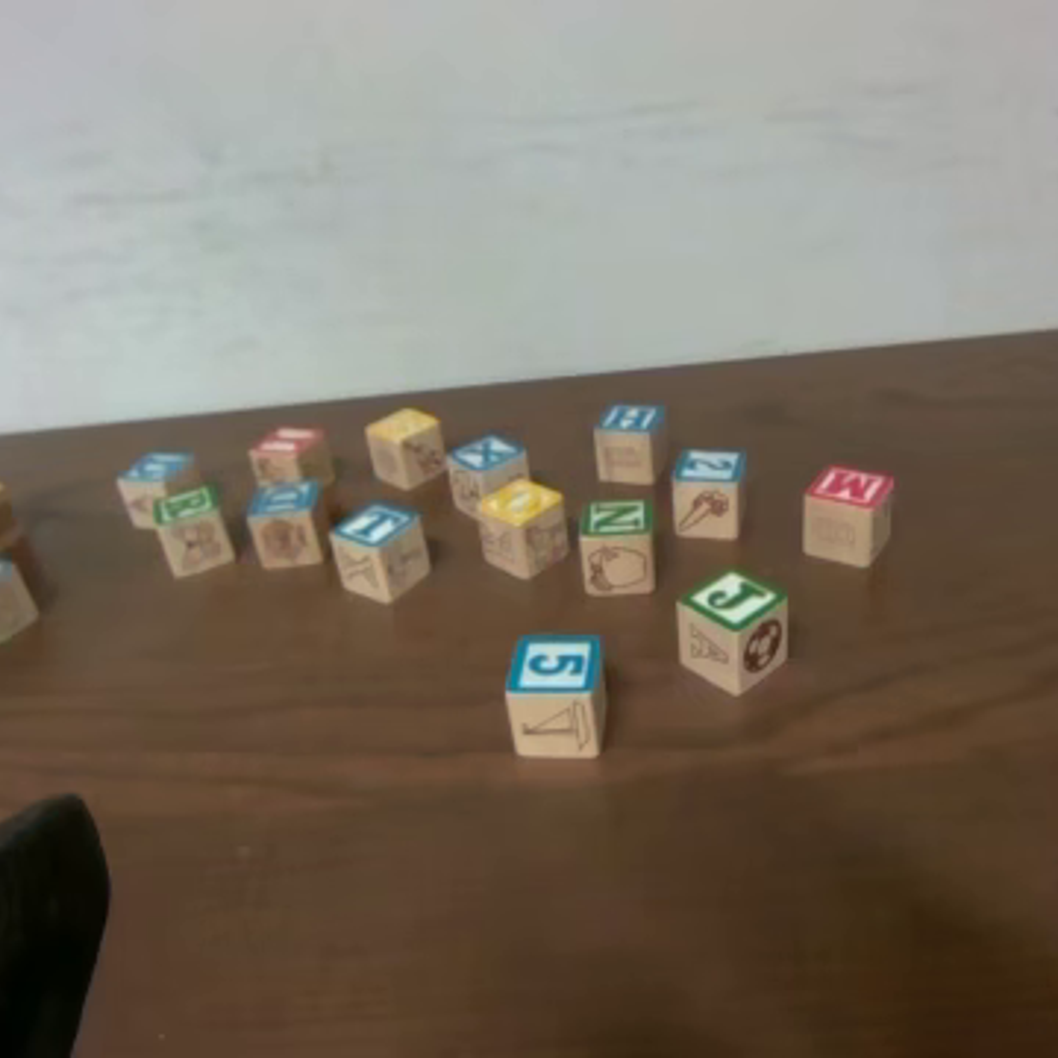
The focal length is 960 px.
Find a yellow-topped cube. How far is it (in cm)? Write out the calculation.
Location: (521, 512)
Opposite edges: (516, 484), (530, 577)
Apparent size = √((530 - 516)² + (577 - 484)²) = 94 px
True size ≈ 4.2 cm
Depth = focal length · true size / apparent size = 960 · 4.2 / 94 = 42.9 cm
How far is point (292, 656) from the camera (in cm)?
39.8
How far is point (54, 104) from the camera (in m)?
0.533
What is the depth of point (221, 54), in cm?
52.1
